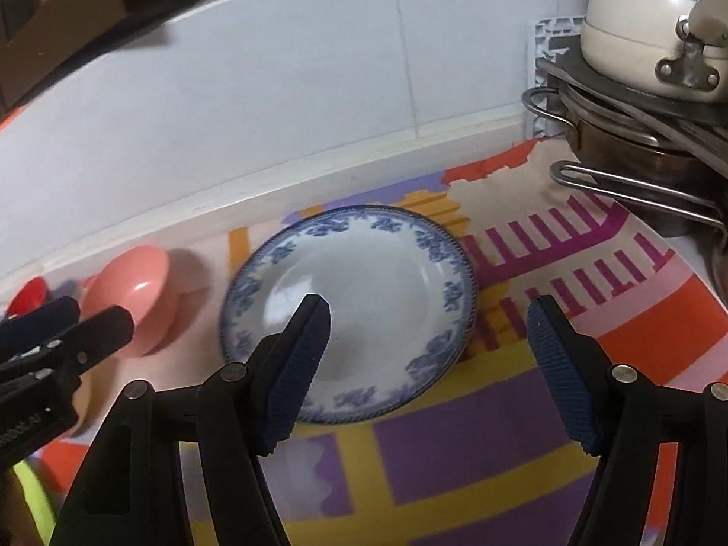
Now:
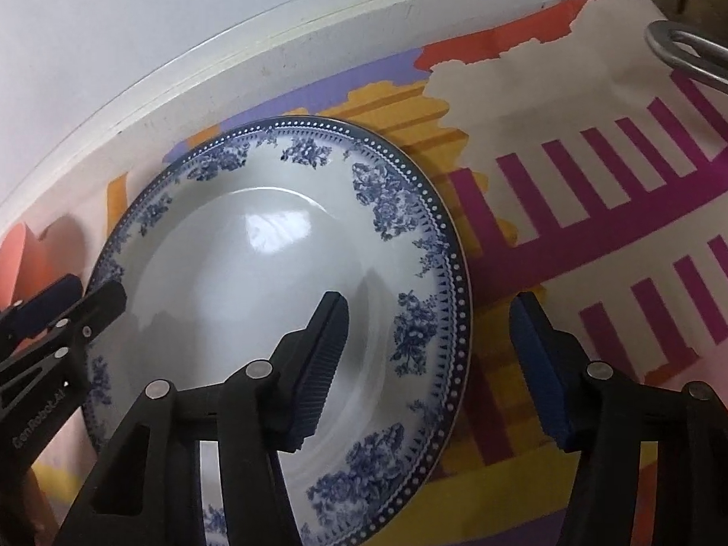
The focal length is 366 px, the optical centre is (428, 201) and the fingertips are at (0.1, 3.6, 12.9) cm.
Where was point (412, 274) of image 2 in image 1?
[450, 274]
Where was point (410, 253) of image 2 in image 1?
[448, 266]
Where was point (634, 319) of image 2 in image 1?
[552, 293]
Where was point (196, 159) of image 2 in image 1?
[311, 224]
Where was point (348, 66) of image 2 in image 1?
[404, 179]
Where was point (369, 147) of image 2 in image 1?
[423, 223]
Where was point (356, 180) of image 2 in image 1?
[418, 238]
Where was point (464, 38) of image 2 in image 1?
[468, 166]
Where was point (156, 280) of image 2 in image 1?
[288, 289]
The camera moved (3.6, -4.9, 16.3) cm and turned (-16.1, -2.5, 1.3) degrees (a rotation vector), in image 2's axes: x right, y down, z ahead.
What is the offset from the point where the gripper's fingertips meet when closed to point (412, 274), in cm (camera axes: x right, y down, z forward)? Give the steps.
Match in image 1: (450, 274)
Lens distortion: small
Without the rotation = (450, 274) rotated by (16.1, 2.5, -1.3) degrees = (466, 170)
Parallax in y = 170 - 274 = -104 px
Pixels from centre = 170 - 201 = -31 px
Depth = (focal length * move down - pixels from centre * move ahead) / parallax = (366 * (-4.9) - (-31) * 16.3) / (-104) = (-1793.4 - (-505.3)) / (-104) = -1288.1 / (-104) = 12.4 cm
Right of the camera = (x - centre x) * depth / focal length = (412 - 428) * 12.4 / 366 = -0.5 cm
Down from the camera = (y - centre y) * depth / focal length = (274 - 201) * 12.4 / 366 = 2.5 cm
From the fingertips = (right, down, depth) - fingertips = (-0.5, 2.5, 12.4) - (0.1, 3.6, 12.9) = (-0.6, -1.1, -0.5) cm
Between the fingers? maybe
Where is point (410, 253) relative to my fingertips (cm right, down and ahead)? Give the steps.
Match in image 1: (448, 266)
Lens distortion: small
Without the rotation = (448, 266) rotated by (16.1, 2.5, -1.3) degrees = (464, 162)
Parallax in y = 162 - 253 = -91 px
Pixels from centre = 162 - 201 = -39 px
Depth = (focal length * move down - pixels from centre * move ahead) / parallax = (366 * (-4.9) - (-39) * 16.3) / (-91) = (-1793.4 - (-635.7)) / (-91) = -1157.7 / (-91) = 12.7 cm
Right of the camera = (x - centre x) * depth / focal length = (410 - 428) * 12.7 / 366 = -0.6 cm
Down from the camera = (y - centre y) * depth / focal length = (253 - 201) * 12.7 / 366 = 1.8 cm
From the fingertips = (right, down, depth) - fingertips = (-0.6, 1.8, 12.7) - (0.1, 3.6, 12.9) = (-0.7, -1.8, -0.2) cm
Between the fingers? no
